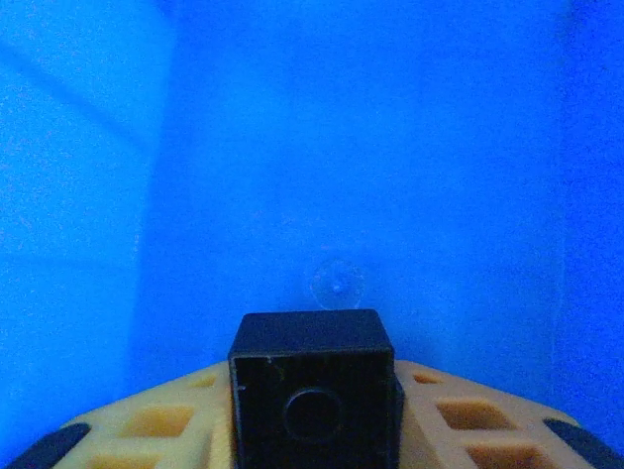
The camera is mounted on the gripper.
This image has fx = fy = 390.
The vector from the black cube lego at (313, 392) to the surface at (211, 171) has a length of 7.8 cm.
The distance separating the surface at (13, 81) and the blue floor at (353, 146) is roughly 8.6 cm.
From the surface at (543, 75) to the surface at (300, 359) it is 11.5 cm.
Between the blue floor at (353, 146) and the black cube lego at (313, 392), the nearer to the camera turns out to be the black cube lego.
